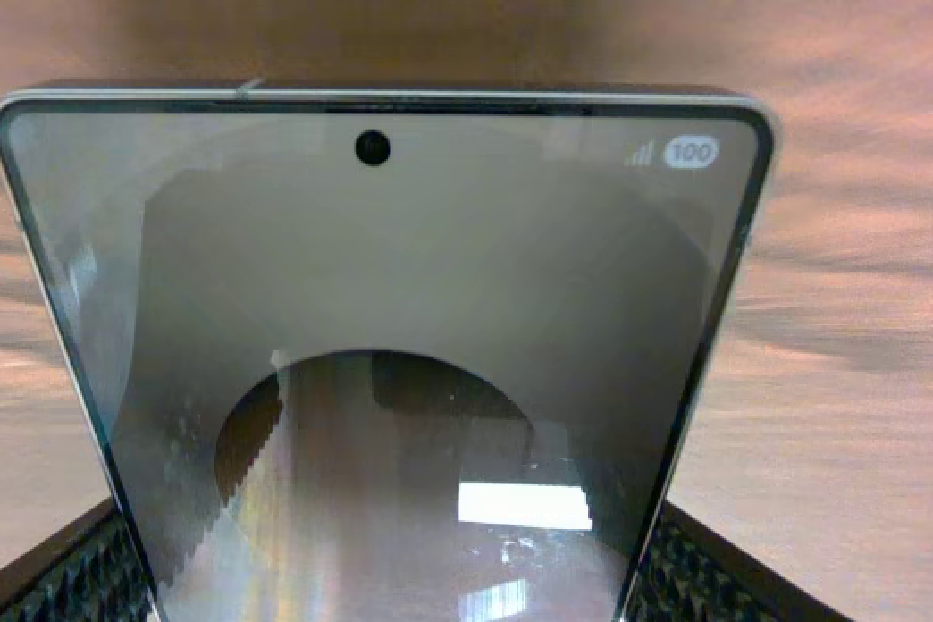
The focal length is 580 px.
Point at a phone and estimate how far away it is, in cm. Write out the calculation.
Position in the image: (386, 283)
Opposite edges: (67, 360), (705, 365)
Apparent span = sqrt((705 - 67)^2 + (365 - 360)^2) = 638 px
True span ≈ 7.9 cm
Distance from the camera = focal length * true span / apparent span = 580 * 7.9 / 638 = 7.2 cm
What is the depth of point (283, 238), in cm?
6.4
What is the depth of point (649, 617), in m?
0.091
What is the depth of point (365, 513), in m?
0.085
